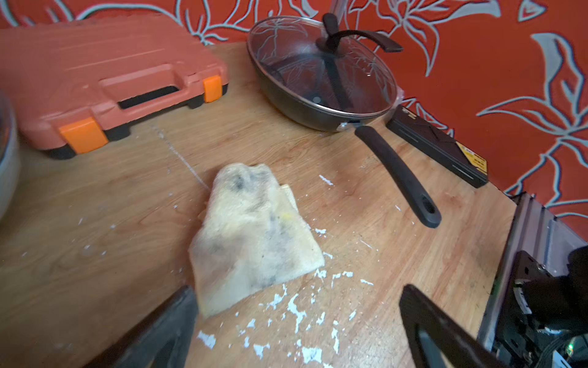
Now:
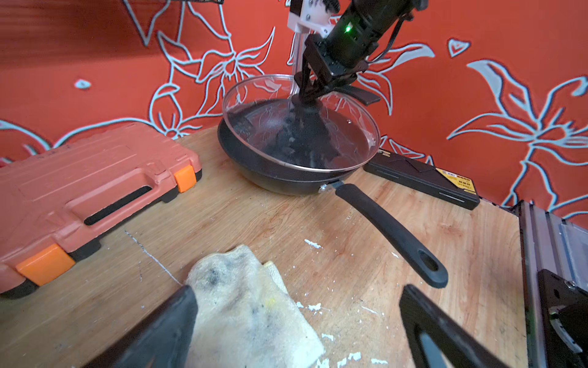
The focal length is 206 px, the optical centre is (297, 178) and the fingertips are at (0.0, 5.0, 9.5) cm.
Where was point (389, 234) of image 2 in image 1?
[398, 177]
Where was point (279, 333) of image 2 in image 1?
[290, 241]
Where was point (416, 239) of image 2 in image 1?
[421, 186]
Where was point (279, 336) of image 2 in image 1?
[290, 243]
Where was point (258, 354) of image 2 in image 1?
[273, 251]
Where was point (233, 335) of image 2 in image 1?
[254, 231]
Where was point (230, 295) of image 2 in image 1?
[253, 200]
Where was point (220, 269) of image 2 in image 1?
[245, 178]
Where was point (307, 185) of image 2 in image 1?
[329, 118]
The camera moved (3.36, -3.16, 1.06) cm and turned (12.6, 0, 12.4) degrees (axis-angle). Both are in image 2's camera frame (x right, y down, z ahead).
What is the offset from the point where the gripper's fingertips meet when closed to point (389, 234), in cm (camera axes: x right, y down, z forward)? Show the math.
Same point in image 1: (398, 177)
Lens distortion: small, but non-square pixels can throw off triangulation
Estimated depth ≈ 24.5 cm
Right of the camera ≈ 11.0 cm
Down from the camera ≈ 6.3 cm
From the fingertips = (right, down, depth) - fingertips = (11.0, 6.3, 24.5) - (0.0, 5.0, 9.5) = (11.0, 1.3, 15.0) cm
Between the fingers? no
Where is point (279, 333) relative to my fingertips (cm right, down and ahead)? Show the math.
Same point in image 1: (290, 241)
Lens distortion: small, but non-square pixels can throw off triangulation
Estimated depth ≈ 22.4 cm
Right of the camera ≈ -2.0 cm
Down from the camera ≈ 15.9 cm
From the fingertips = (right, down, depth) - fingertips = (-2.0, 15.9, 22.4) - (0.0, 5.0, 9.5) = (-2.0, 10.9, 12.9) cm
Between the fingers? no
